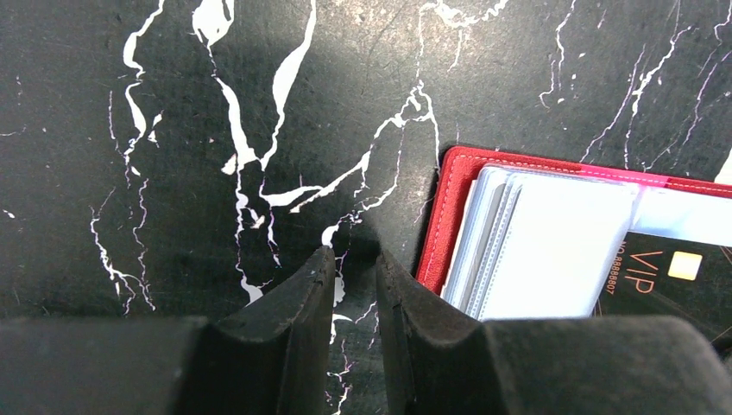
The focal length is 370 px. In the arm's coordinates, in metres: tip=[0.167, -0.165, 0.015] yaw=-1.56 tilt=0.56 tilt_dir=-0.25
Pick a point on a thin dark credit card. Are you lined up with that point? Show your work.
Thin dark credit card: at (669, 278)
Going straight down, the gripper lands at: (352, 253)
Gap right in the image ≈ 0.124 m
Gap up in the image ≈ -0.008 m
Image right, in the arm's axes = (cos(yaw), sin(yaw)) = (cos(-1.56), sin(-1.56)) = (0.011, -1.000)
Image up, in the arm's axes = (-sin(yaw), cos(yaw)) = (1.000, 0.011)
Move = gap right × image right + gap up × image up = 0.124 × (0.011, -1.000) + (-0.008) × (1.000, 0.011) = (-0.007, -0.124) m
Goal = tip + move = (0.167, -0.165) + (-0.007, -0.124) = (0.160, -0.289) m
Distance to move = √((-0.007)² + (-0.124)²) = 0.124 m
Lined up (within 0.02 m)? 0.124 ≥ 0.02, so no
